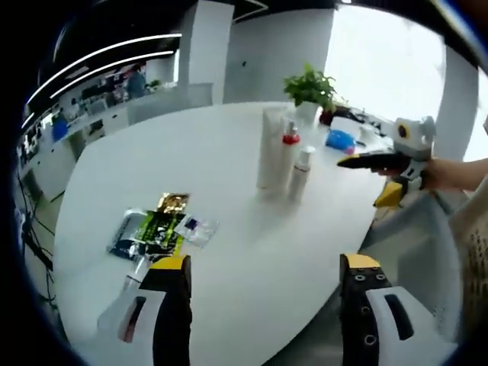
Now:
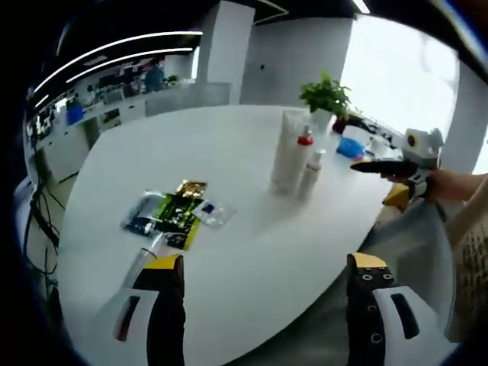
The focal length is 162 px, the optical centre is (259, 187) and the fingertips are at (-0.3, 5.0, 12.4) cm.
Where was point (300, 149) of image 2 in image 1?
[285, 148]
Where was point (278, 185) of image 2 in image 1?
[265, 191]
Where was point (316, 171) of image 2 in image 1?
[305, 172]
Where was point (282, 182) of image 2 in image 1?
[269, 188]
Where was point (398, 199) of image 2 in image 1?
[391, 200]
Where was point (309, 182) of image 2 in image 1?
[299, 186]
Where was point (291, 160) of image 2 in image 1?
[277, 162]
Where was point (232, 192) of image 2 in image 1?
[216, 203]
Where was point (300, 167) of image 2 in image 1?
[288, 168]
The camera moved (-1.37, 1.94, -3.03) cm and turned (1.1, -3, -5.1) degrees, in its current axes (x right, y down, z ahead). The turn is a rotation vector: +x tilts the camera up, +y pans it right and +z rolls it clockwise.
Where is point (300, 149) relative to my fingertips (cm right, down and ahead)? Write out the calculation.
Same point in image 1: (285, 148)
Lens distortion: small
Corrected for the turn = (285, 148) rotated by (-1.1, 3, 5.1) degrees = (297, 154)
Parallax in y = 154 - 149 = 5 px, too small to triangulate
Depth ≈ 32.3 cm
Right of the camera ≈ 8.4 cm
Down from the camera ≈ -8.0 cm
From the fingertips = (right, down, depth) - fingertips = (8.4, -8.0, 32.3) - (-0.3, 5.0, 12.4) = (8.7, -13.0, 19.9) cm
Would the fingertips close on that exact spot? no
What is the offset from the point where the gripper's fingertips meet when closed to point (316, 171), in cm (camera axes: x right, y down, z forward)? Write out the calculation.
Same point in image 1: (305, 172)
Lens distortion: small
Corrected for the turn = (305, 172) rotated by (-1.1, 3, 5.1) degrees = (315, 179)
Parallax in y = 179 - 171 = 8 px, too small to triangulate
Depth ≈ 31.9 cm
Right of the camera ≈ 11.8 cm
Down from the camera ≈ -3.4 cm
From the fingertips = (right, down, depth) - fingertips = (11.8, -3.4, 31.9) - (-0.3, 5.0, 12.4) = (12.1, -8.4, 19.5) cm
Would the fingertips close on that exact spot? no
